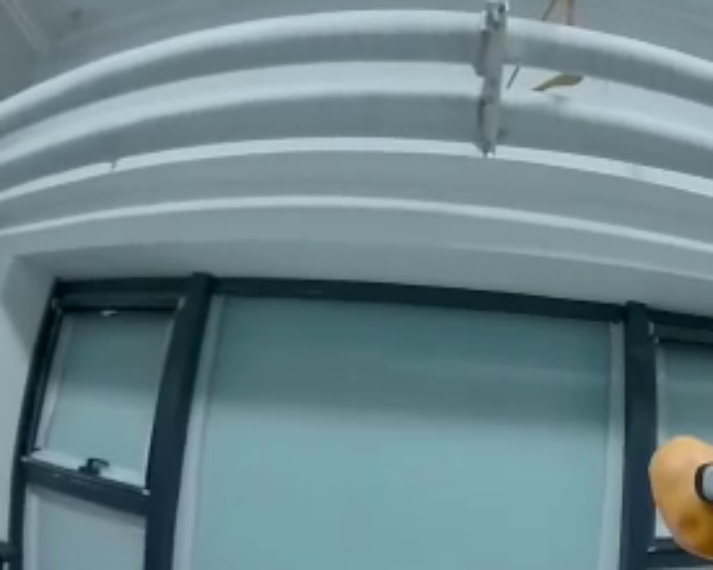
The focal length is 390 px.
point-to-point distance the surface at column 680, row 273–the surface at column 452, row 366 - 2.8 ft
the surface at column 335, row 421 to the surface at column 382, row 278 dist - 1.8 ft
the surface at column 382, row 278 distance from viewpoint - 4.8 ft
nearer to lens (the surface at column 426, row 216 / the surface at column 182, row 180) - the surface at column 426, row 216
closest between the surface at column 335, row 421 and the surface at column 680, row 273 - the surface at column 680, row 273
